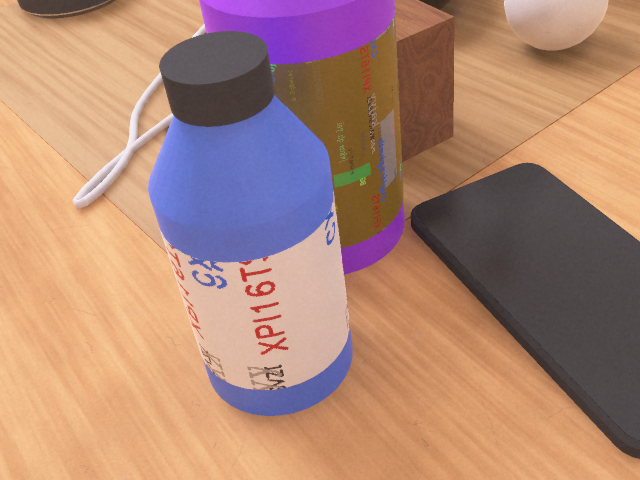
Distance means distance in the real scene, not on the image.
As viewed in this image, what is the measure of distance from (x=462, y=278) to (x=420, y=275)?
1.8 cm

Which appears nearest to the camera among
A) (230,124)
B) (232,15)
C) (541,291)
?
(230,124)

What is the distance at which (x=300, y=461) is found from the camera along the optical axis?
254 millimetres

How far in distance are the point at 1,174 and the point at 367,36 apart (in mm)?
243

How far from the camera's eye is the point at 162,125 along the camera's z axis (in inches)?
16.43

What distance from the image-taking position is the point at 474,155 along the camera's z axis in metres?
0.371

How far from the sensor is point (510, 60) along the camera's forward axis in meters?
0.436

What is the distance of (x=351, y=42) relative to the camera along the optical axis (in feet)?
0.830

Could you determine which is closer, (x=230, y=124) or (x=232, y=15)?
(x=230, y=124)

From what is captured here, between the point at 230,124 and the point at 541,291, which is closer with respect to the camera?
the point at 230,124

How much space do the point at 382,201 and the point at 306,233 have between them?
88 millimetres

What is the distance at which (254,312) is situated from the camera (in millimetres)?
232

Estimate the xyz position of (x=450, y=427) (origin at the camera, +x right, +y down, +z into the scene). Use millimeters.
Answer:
(45, 64, 257)

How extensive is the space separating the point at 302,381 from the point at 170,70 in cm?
11.5

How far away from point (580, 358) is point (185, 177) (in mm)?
150

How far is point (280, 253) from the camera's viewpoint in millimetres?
220

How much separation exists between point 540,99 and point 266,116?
0.777 feet

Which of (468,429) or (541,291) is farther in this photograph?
(541,291)

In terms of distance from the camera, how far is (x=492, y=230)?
12.50 inches

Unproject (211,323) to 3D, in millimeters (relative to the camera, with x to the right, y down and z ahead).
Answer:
(-35, 27, 242)

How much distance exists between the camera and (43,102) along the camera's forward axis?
1.509 ft

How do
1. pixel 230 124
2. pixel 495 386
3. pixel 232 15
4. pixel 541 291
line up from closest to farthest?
pixel 230 124 → pixel 232 15 → pixel 495 386 → pixel 541 291

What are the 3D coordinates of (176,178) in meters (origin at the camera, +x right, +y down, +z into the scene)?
(-0.041, -0.017, 0.214)
